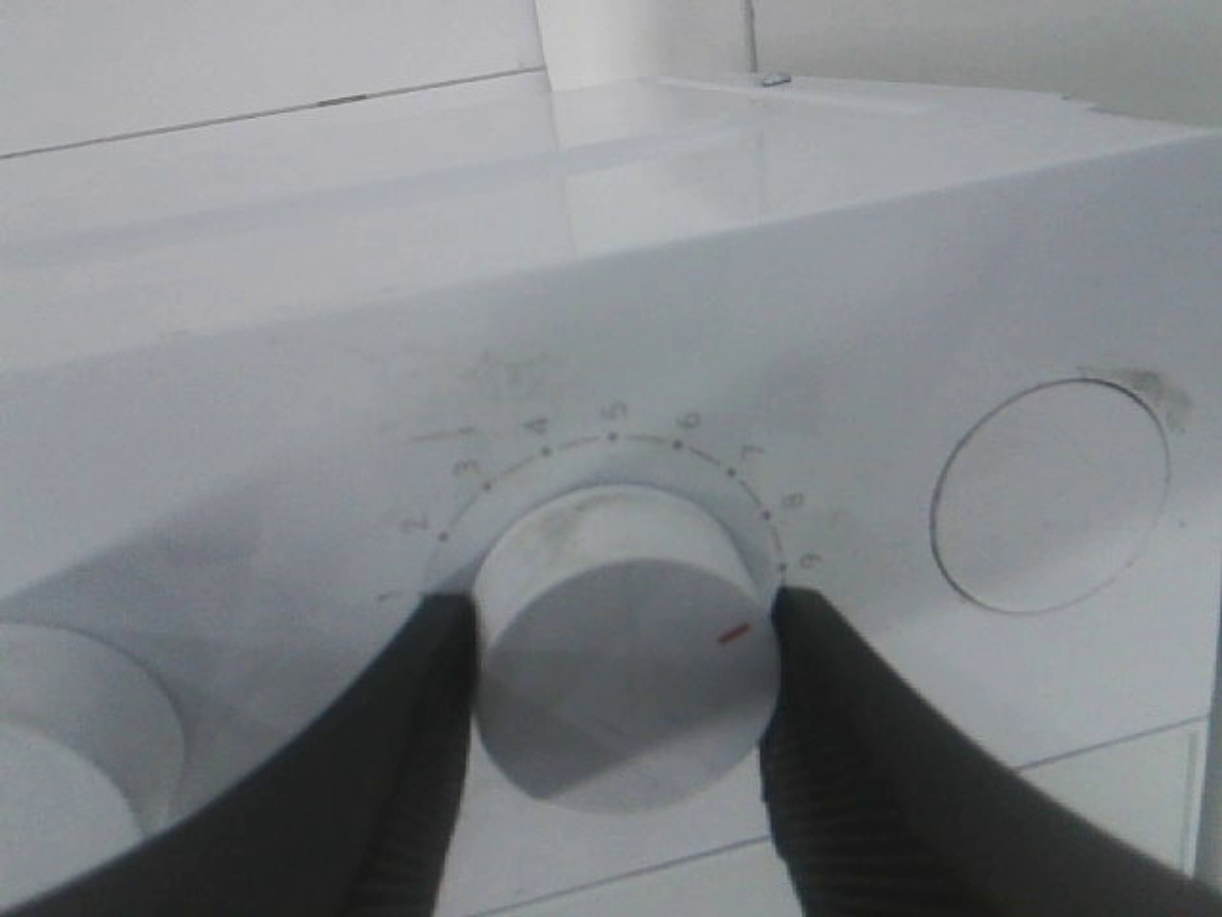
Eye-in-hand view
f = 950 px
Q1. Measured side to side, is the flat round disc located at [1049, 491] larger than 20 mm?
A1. Yes

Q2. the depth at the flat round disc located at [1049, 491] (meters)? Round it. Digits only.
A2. 0.14

